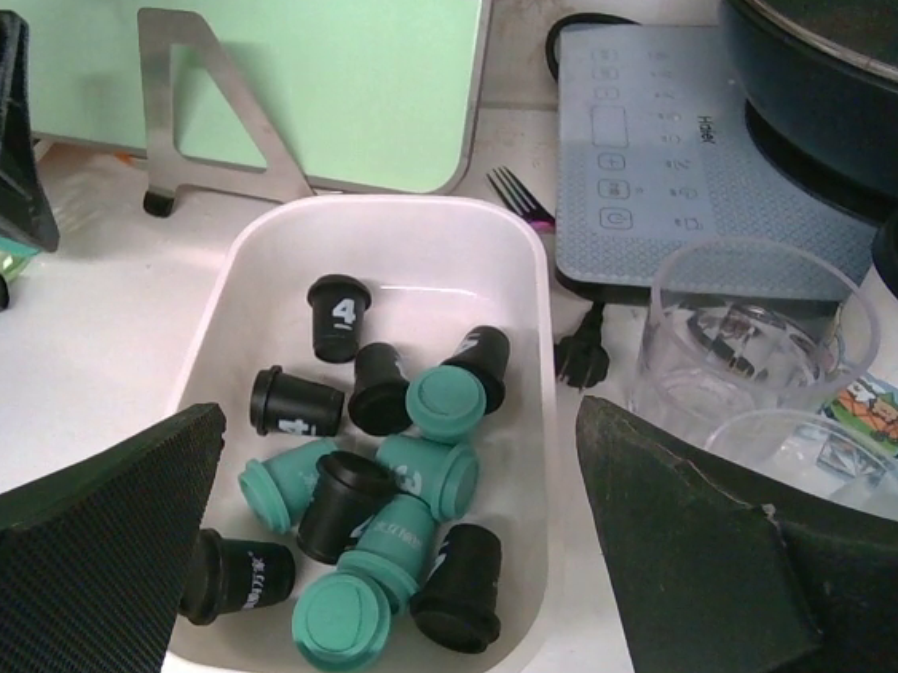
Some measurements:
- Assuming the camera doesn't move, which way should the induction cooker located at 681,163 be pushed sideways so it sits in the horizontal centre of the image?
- Left
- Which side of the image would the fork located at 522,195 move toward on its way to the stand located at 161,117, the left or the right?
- Left
